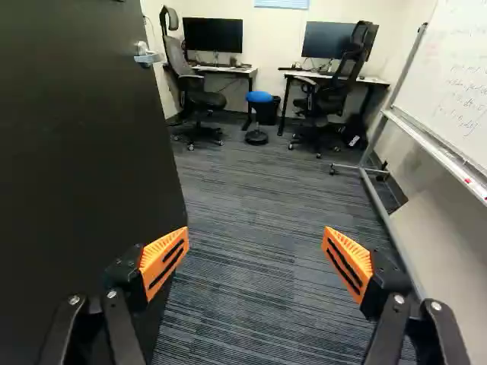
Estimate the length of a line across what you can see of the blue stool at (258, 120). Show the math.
Real span ≈ 60.5 cm
Edge pixels: (258, 144), (259, 91)
Span in the image = √((259 - 258)² + (144 - 91)²) = 53 px
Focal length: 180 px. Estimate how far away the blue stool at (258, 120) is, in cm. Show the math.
Depth = focal length · real span / span in the image = 180 · 60.5 / 53 = 205.5 cm
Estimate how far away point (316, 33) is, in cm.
218.0
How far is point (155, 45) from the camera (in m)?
2.277
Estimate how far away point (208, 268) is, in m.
1.077
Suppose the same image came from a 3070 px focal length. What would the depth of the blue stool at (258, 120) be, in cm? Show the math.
Depth = focal length · real span / span in the image = 3070 · 60.5 / 53 = 3504.4 cm
